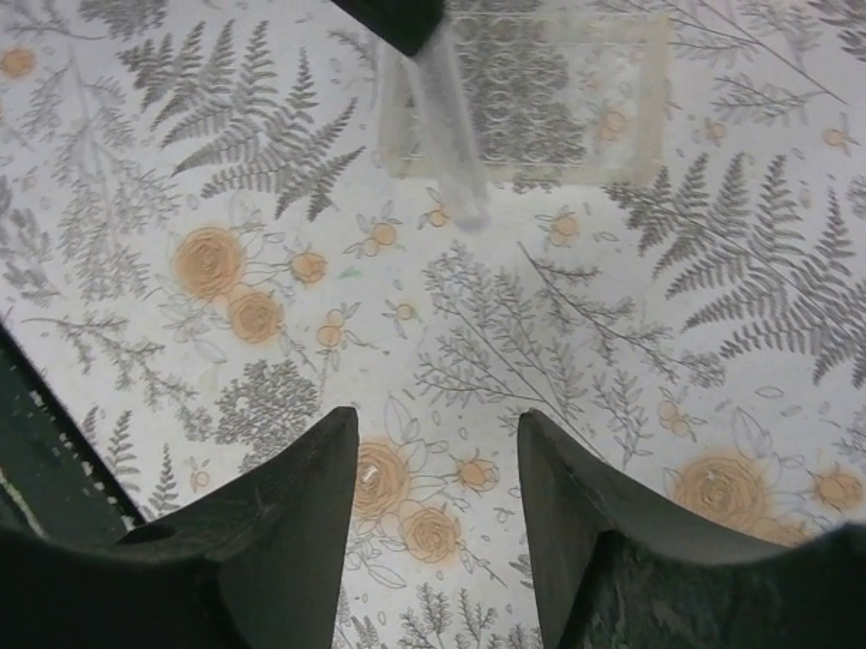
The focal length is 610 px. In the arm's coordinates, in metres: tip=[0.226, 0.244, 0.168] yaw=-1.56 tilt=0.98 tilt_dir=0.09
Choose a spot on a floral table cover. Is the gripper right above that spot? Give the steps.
Floral table cover: pixel (756, 316)
Where the gripper would land: (479, 414)
Offset right in the picture ≈ 0.138 m
Offset up in the picture ≈ 0.048 m
Picture right, in the arm's axes = (cos(yaw), sin(yaw)) = (cos(-1.56), sin(-1.56)) = (0.011, -1.000)
Picture up, in the arm's axes = (-sin(yaw), cos(yaw)) = (1.000, 0.011)
Move = offset right * picture right + offset up * picture up = 0.138 * (0.011, -1.000) + 0.048 * (1.000, 0.011) = (0.050, -0.137) m
Target = tip + move = (0.226, 0.244) + (0.050, -0.137) = (0.276, 0.107) m
Length of the move = sqrt(0.050^2 + (-0.137)^2) = 0.146 m
Lined up (within 0.02 m)? 0.146 >= 0.02, so no
